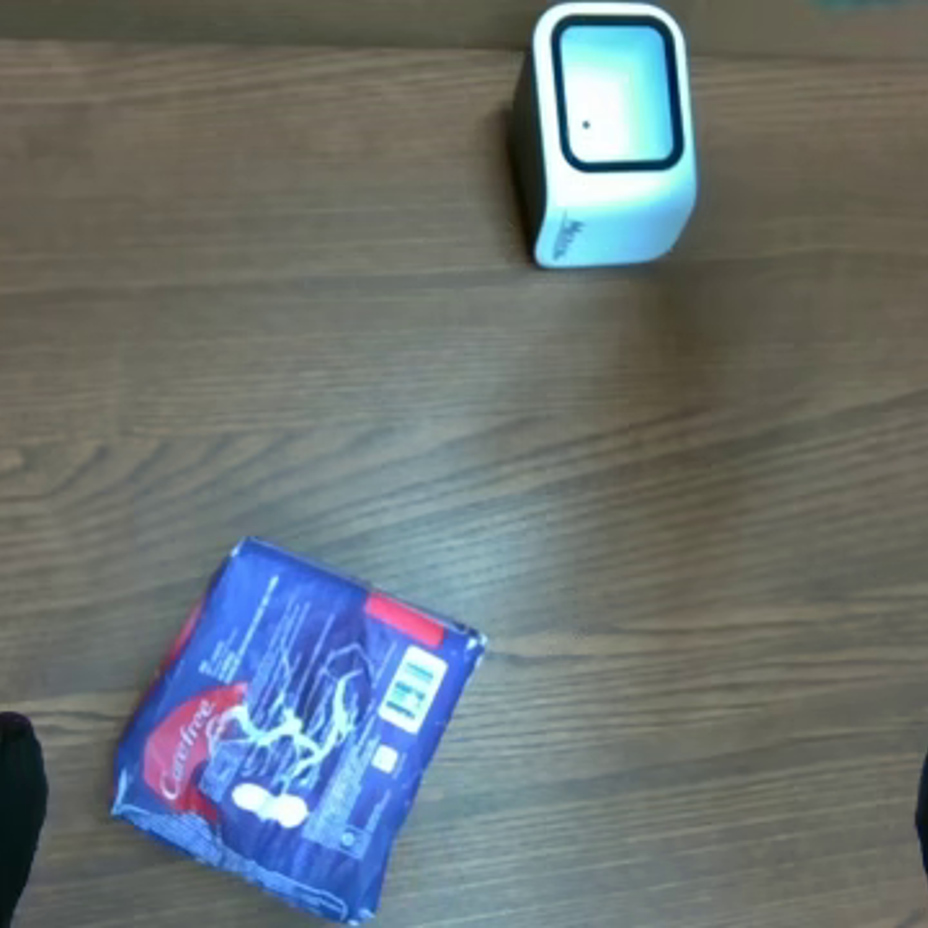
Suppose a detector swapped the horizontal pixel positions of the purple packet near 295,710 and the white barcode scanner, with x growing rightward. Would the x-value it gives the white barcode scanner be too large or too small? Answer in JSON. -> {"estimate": "too small"}
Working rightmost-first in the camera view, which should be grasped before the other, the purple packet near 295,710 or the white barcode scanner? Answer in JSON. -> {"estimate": "the white barcode scanner"}
